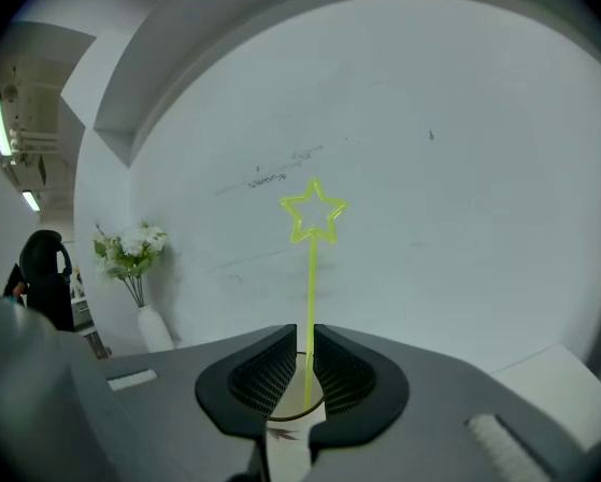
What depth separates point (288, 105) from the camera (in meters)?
0.158

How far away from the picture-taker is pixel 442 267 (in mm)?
120

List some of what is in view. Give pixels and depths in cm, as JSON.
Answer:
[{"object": "thin yellow-green star stick", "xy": [309, 287], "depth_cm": 17.2}]

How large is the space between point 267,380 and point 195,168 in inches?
11.47

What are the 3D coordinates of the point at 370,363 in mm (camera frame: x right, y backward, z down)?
(29, -54, 51)

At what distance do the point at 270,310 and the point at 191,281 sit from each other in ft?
0.559

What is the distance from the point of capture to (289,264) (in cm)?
17.8

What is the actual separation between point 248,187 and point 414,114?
19.5 cm

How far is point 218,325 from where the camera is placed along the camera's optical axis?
243 millimetres

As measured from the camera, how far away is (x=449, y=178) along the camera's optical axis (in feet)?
0.358

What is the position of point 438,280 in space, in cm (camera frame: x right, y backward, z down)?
(12.9, -12.2, 3.6)

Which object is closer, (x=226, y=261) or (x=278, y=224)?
(x=278, y=224)

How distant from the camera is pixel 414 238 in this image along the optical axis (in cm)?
12.8

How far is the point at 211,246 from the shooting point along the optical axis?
22.5 cm

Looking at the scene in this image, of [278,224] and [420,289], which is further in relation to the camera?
[278,224]

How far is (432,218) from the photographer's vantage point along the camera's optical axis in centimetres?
12.0

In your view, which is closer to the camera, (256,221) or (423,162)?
(423,162)

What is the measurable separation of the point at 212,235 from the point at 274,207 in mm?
113
